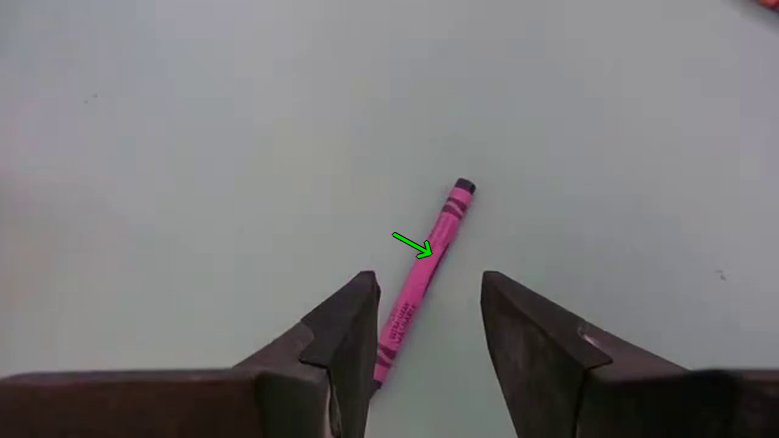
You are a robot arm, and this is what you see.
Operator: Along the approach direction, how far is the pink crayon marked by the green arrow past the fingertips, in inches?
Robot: 2.0 inches.
